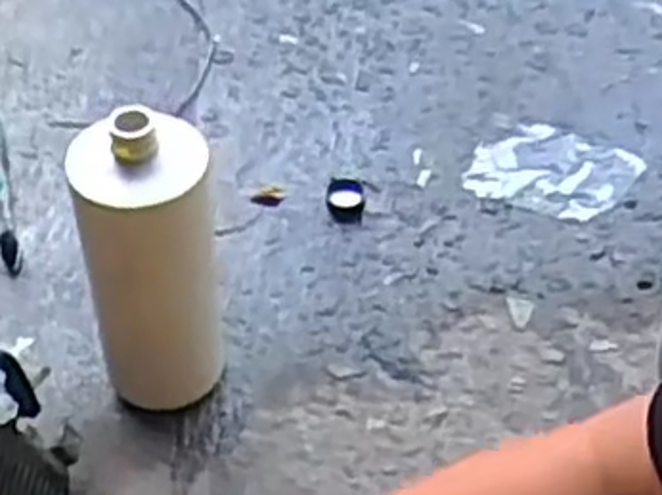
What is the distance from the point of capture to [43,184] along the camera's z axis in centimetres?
94.3

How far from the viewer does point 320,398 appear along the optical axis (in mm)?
807

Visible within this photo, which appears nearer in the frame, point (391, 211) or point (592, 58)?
point (391, 211)

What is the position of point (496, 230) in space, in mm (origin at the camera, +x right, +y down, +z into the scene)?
(123, -13, 911)

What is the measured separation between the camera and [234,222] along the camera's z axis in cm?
91.1

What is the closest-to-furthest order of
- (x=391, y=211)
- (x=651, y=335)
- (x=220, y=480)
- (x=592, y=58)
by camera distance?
(x=220, y=480)
(x=651, y=335)
(x=391, y=211)
(x=592, y=58)

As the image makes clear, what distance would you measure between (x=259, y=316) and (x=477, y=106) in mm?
278

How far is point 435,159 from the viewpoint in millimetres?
959

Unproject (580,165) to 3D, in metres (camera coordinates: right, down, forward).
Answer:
(0.193, -0.064, 0.950)

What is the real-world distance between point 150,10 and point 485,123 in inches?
12.75

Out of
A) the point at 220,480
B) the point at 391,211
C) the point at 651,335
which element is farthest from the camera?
the point at 391,211

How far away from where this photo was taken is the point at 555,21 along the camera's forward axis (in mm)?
1077

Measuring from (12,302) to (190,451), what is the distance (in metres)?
0.191

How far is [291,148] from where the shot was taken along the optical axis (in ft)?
3.182

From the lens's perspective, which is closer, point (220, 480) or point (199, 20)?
point (220, 480)

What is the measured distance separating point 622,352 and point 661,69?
30.3cm

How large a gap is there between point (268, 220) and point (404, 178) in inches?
4.48

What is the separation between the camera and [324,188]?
36.86 inches

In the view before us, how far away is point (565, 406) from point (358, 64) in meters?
0.377

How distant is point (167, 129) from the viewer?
67.7 cm

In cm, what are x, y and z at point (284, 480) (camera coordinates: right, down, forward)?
(-3.0, 14.7, 76.3)

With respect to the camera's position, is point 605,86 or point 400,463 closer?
point 400,463

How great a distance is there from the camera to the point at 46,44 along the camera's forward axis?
1060 mm
